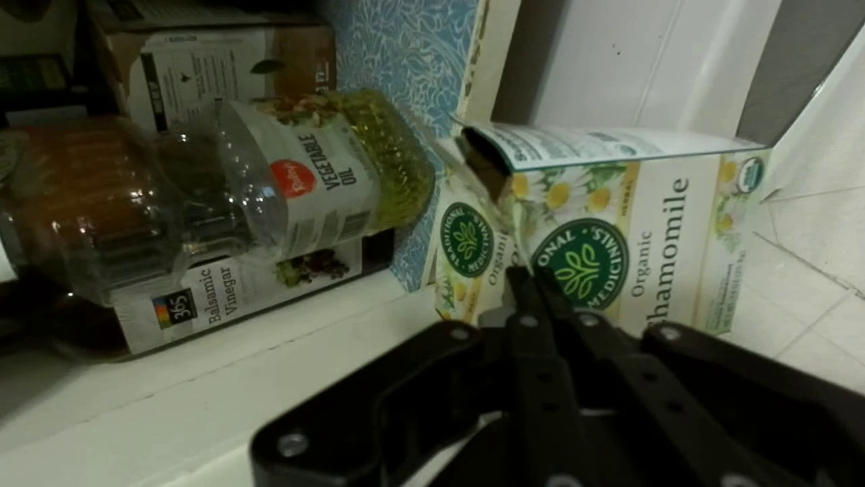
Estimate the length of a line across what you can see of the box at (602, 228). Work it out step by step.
Physical span ≈ 12.3 cm
Opposite edges: (437, 215), (744, 240)
Span in pixels = √((744 - 437)² + (240 - 215)²) = 308 px
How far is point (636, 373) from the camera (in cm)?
9.8
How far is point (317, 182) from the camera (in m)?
0.243
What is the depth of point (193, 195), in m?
0.223
